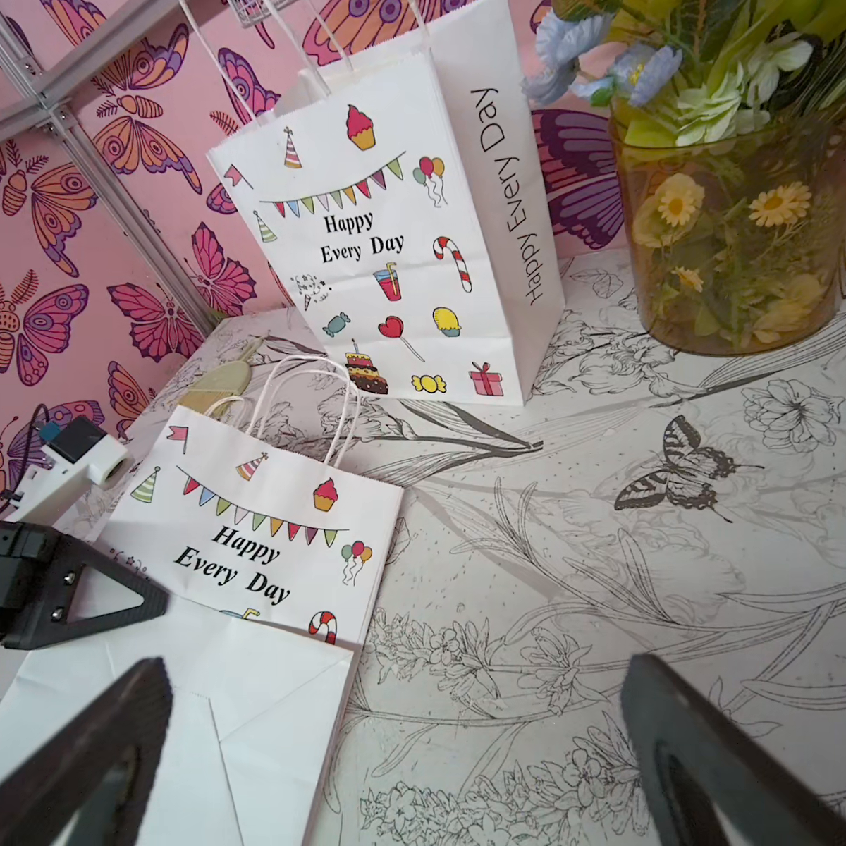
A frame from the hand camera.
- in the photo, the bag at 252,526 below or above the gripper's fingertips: above
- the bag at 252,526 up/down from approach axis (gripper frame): down 15 centimetres
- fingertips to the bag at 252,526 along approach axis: 24 centimetres
